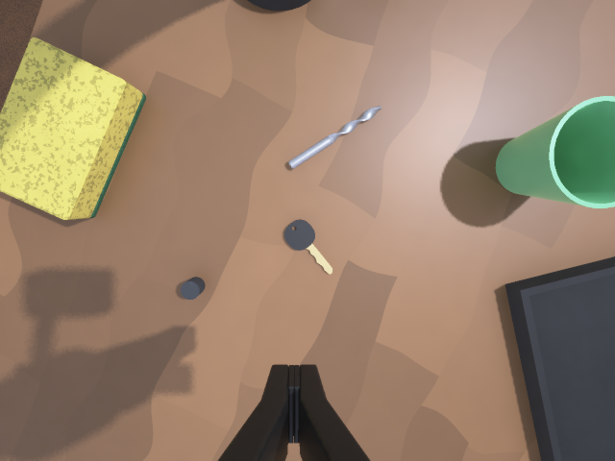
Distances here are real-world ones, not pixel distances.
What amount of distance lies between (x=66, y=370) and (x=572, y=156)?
18.28 inches

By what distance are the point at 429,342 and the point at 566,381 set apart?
0.430 feet

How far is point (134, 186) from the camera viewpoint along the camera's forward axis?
0.303m

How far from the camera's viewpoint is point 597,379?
0.324 meters

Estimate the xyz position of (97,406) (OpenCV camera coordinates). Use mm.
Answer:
(-188, 158, 318)

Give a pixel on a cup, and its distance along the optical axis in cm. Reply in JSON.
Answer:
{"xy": [573, 157], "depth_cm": 28.5}

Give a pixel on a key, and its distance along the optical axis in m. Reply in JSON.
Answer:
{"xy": [305, 241], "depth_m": 0.307}

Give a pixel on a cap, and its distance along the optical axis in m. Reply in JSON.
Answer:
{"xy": [192, 288], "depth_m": 0.293}

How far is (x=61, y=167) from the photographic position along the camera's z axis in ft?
0.864

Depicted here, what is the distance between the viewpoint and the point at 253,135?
0.991 feet

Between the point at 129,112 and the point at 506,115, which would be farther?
the point at 506,115

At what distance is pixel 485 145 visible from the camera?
307mm

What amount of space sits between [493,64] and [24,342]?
0.471 meters

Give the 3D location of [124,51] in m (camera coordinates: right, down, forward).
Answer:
(-0.151, -0.148, 0.294)

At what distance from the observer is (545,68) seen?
0.994ft

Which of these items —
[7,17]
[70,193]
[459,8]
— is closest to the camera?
[70,193]

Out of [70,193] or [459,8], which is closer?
[70,193]

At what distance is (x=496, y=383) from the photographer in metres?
0.325

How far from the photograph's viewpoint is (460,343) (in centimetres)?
32.1

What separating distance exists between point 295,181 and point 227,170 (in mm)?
59

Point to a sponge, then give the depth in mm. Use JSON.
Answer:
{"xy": [63, 132], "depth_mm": 261}
